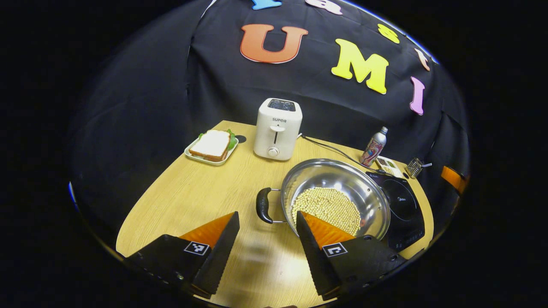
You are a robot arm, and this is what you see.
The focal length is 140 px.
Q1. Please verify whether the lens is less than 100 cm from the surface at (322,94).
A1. Yep

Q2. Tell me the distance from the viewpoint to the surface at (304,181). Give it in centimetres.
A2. Approximately 31.1 cm

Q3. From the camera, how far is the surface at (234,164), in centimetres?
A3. Approximately 36.4 cm

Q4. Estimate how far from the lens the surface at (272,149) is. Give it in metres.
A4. Approximately 0.371 m

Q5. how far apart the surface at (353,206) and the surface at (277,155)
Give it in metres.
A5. Approximately 0.263 m

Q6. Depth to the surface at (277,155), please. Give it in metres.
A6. Approximately 0.388 m

